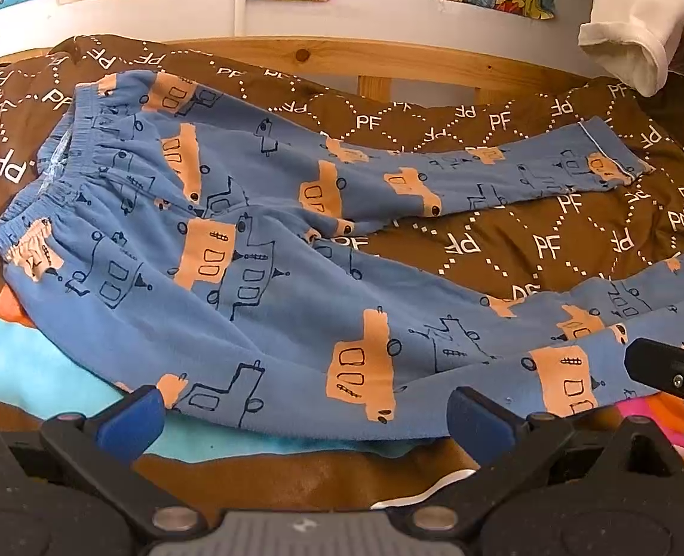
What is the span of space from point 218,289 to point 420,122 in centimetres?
40.4

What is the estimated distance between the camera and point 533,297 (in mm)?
351

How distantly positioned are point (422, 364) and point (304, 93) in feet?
1.371

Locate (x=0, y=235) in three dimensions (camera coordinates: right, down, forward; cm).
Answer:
(-21.6, -2.8, 22.1)

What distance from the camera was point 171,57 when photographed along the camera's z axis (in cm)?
46.1

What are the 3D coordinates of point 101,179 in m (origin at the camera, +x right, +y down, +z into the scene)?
(-0.183, -0.077, 0.300)

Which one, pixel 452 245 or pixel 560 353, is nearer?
pixel 560 353

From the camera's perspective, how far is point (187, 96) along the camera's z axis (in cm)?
39.0

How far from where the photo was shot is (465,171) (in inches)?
17.56

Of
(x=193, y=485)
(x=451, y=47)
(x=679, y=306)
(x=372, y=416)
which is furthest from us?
(x=451, y=47)

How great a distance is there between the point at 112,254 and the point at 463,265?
27.2 centimetres

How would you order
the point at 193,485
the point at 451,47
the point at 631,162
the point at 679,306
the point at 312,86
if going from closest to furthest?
the point at 193,485 → the point at 679,306 → the point at 631,162 → the point at 312,86 → the point at 451,47

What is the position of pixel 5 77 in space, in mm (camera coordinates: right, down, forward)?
(-329, -203, 314)

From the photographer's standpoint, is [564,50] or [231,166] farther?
[564,50]

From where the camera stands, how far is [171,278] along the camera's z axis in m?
0.303

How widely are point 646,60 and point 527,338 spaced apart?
400 millimetres

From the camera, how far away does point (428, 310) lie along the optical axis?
0.326 m

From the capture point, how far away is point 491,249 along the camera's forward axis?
1.249 ft

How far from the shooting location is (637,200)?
15.91 inches

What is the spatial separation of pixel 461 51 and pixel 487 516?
67.1 centimetres

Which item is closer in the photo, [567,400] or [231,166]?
[567,400]

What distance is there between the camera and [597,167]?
469 millimetres

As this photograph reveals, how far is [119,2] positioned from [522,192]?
633mm
